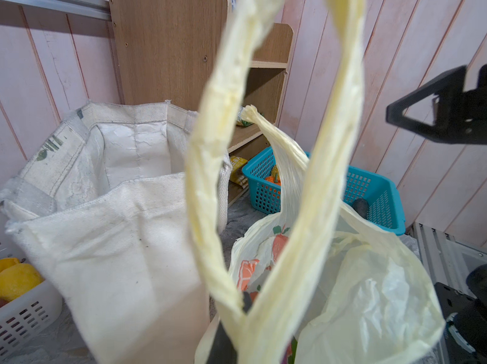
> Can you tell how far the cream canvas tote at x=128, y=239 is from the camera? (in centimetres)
16.4 cm, roughly.
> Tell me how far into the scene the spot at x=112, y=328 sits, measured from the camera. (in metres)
The spot at x=112, y=328 sits about 0.174 m away.
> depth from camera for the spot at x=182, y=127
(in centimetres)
The spot at x=182, y=127 sits about 35.2 cm away.
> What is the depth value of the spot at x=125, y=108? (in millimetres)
Looks like 321 mm.
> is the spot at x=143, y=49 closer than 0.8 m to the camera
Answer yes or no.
Yes
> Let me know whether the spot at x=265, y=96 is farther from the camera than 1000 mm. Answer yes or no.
No
